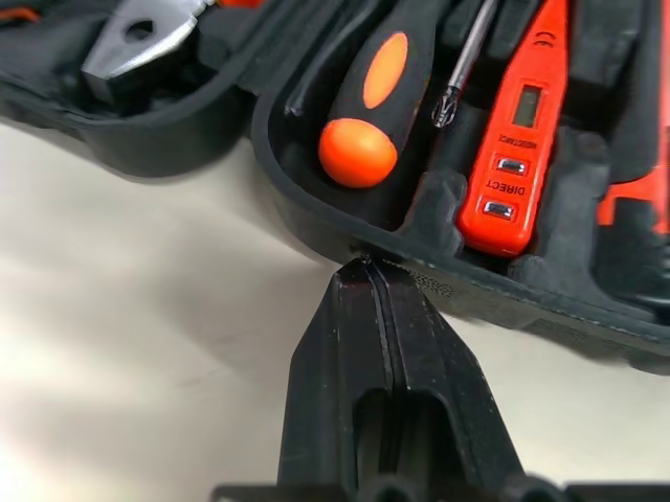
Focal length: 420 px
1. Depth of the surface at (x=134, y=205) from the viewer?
11.8 cm
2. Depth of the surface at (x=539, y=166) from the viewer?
10.7 cm
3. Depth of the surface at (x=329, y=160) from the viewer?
10.9 cm
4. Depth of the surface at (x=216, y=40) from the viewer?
11.4 cm
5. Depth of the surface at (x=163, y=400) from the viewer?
9.8 cm
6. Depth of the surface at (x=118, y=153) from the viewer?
10.9 cm
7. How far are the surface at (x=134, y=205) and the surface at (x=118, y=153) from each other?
1.6 cm
